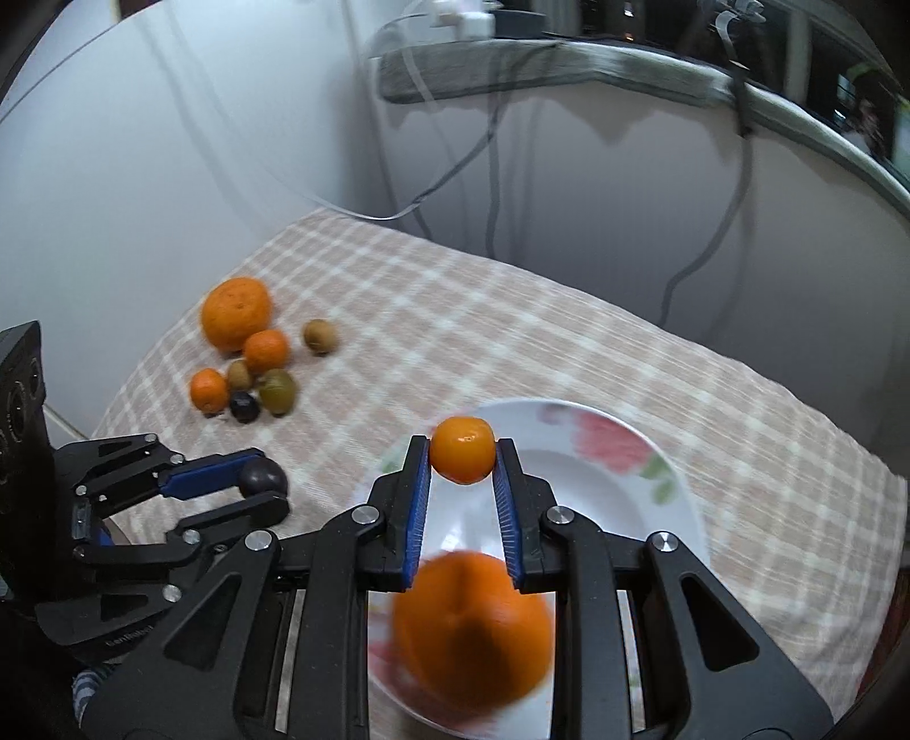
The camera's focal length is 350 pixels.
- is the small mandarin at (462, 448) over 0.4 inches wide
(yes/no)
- yes
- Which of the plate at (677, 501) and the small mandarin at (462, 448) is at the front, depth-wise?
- Going with the small mandarin.
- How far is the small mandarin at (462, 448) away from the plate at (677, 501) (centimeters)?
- They're about 12.1 centimeters apart.
